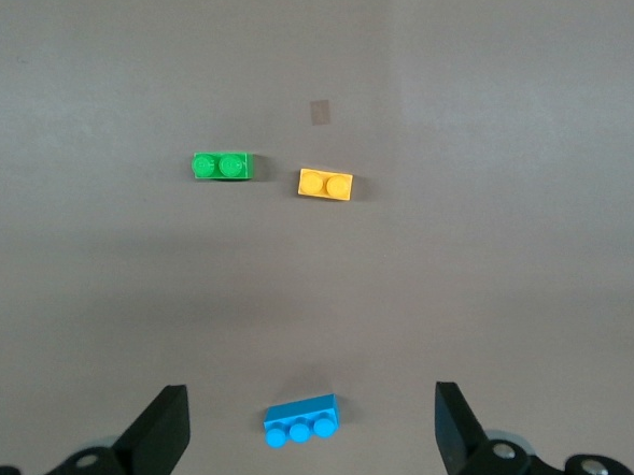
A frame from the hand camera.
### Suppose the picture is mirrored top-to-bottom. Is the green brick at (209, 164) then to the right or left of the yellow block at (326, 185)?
left

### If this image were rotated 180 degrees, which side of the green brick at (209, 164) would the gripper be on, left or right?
left

